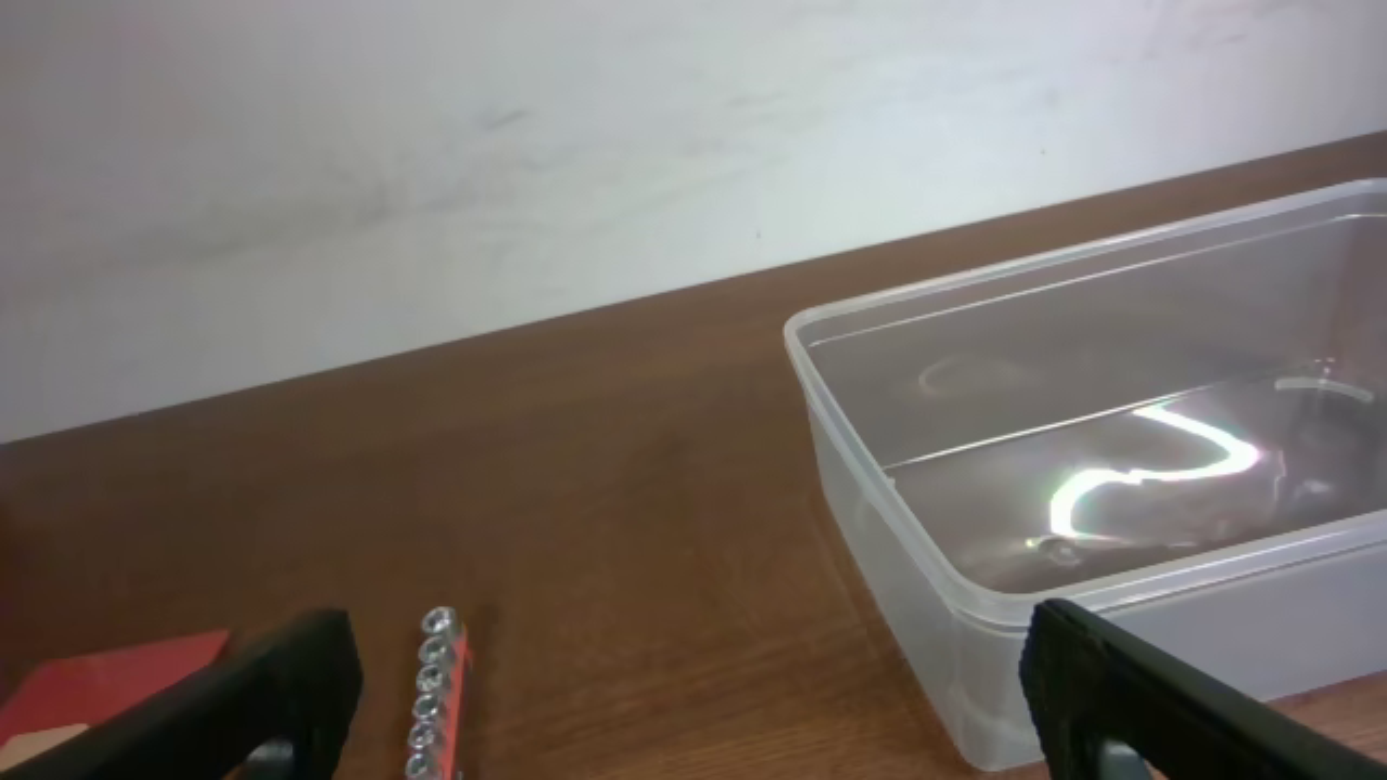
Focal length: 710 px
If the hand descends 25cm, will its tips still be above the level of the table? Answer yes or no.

no

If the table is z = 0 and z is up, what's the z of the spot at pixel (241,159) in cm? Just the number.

17.9

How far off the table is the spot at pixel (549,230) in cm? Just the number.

7.6

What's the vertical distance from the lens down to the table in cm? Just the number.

24.9

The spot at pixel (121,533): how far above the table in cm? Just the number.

0.0

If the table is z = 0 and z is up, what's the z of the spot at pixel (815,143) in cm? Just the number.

9.9

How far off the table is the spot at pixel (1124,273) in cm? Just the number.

8.7

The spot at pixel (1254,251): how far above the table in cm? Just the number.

8.2

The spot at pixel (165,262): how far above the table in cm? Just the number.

11.8

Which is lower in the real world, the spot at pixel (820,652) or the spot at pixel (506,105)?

spot at pixel (820,652)

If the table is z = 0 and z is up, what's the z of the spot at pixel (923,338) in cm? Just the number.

7.7

